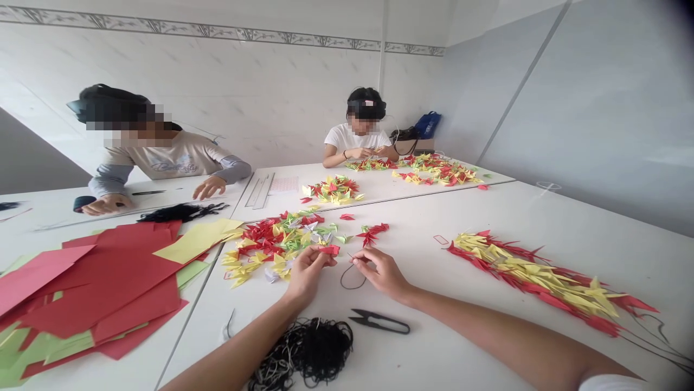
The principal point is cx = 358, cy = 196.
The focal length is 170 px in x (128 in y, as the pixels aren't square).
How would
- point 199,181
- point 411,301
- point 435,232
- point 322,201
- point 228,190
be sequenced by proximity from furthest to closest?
1. point 199,181
2. point 228,190
3. point 322,201
4. point 435,232
5. point 411,301

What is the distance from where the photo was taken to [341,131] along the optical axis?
98.4cm

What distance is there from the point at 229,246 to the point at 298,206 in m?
0.243

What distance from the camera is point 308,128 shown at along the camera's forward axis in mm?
1793

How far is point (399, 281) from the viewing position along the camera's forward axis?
30.5 centimetres

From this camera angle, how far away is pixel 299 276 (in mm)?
310

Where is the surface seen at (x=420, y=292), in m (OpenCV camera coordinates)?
(0.107, 0.220, 0.295)

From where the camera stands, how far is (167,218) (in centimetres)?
55.7

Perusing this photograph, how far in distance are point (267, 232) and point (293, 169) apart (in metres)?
0.635

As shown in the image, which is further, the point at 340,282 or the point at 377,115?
the point at 377,115

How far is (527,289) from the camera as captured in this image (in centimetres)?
34.4

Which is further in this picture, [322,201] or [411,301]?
[322,201]

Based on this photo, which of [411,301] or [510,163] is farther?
[510,163]

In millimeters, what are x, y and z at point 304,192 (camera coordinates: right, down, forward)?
(-220, -20, 701)

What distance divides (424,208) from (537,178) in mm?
1718

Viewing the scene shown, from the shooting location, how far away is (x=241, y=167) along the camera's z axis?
0.886 metres

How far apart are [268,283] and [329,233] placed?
0.195 m

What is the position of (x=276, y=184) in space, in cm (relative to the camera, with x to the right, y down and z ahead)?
(-38.2, -7.1, 80.5)

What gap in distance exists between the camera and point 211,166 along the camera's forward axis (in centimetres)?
94.8

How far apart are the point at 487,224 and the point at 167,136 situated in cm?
138.2

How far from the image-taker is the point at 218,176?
0.678 m

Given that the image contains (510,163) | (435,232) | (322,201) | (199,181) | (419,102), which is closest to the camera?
(435,232)

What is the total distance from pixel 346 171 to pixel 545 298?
0.868 m
